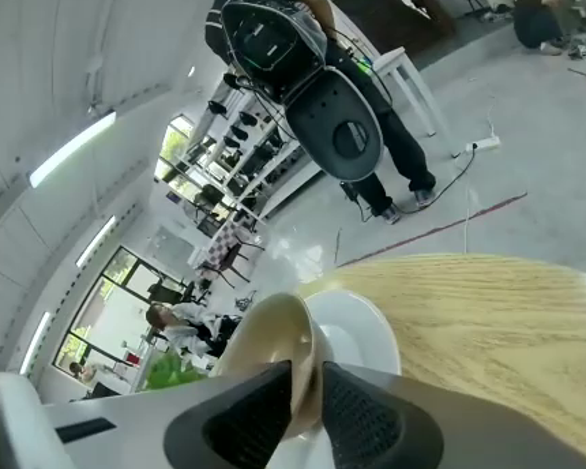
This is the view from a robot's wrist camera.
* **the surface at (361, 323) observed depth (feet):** 0.4
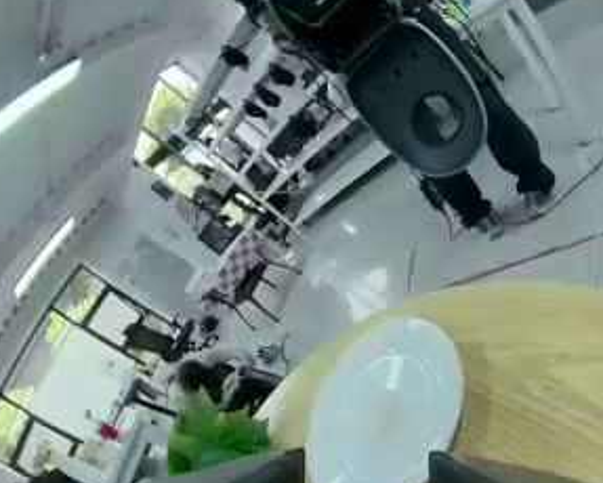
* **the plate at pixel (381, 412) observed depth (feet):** 0.7
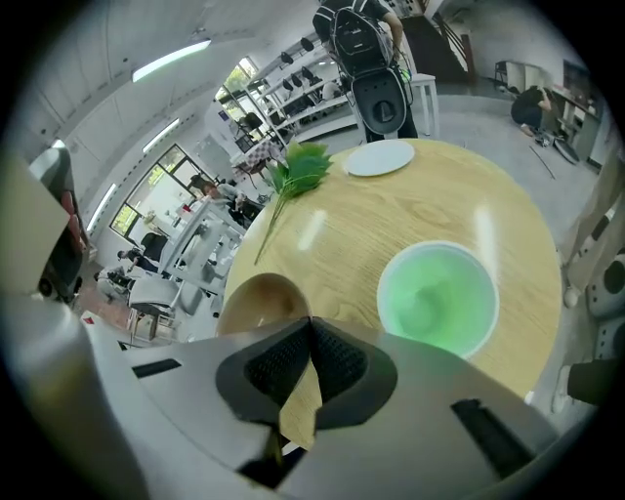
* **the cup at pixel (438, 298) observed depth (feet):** 0.4
